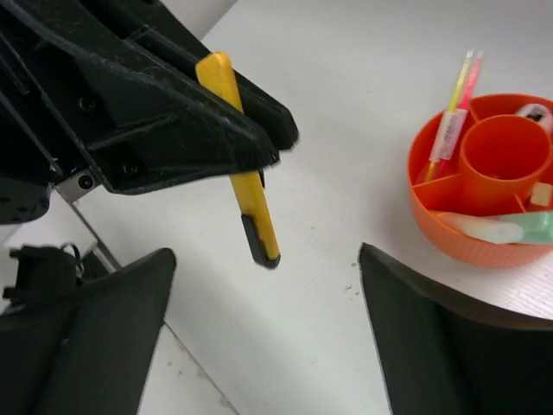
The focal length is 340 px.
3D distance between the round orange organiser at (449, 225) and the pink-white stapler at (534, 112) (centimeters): 12.8
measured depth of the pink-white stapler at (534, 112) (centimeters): 29.7
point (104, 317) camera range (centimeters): 9.0
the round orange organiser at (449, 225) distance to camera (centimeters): 28.6
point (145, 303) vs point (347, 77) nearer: point (145, 303)
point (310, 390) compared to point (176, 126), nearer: point (176, 126)
